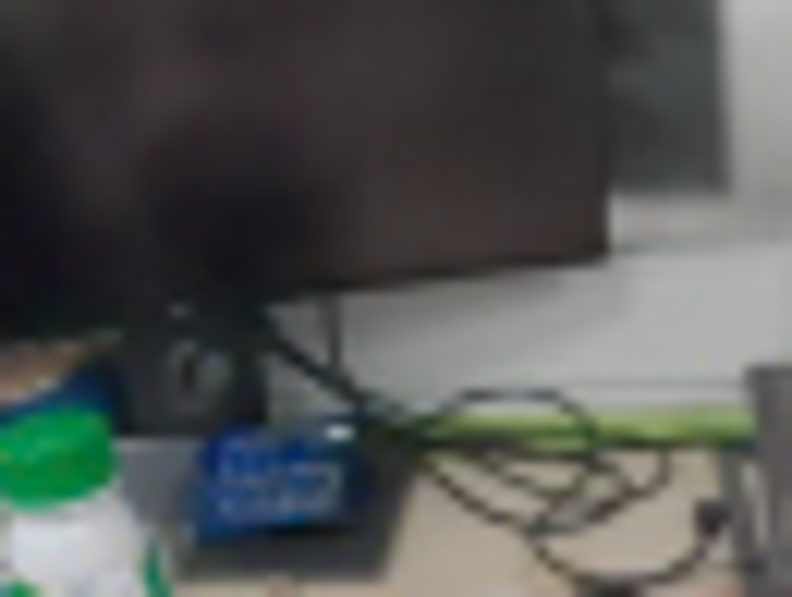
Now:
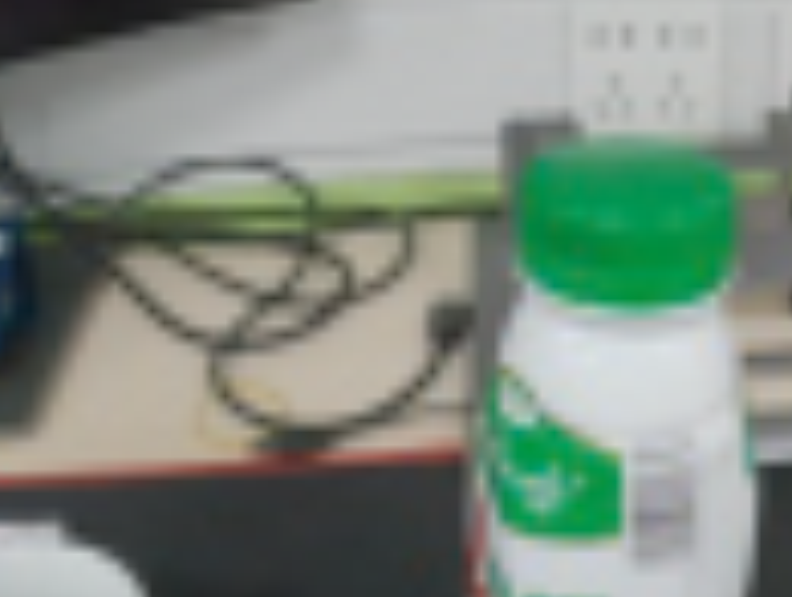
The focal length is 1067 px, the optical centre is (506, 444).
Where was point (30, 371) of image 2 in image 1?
[373, 534]
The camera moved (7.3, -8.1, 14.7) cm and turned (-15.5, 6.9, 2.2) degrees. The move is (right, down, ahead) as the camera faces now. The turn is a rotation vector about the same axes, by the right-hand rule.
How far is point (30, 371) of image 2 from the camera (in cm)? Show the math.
Match in image 1: (373, 534)
Lens distortion: too large to triangulate
Depth ≈ 51.1 cm
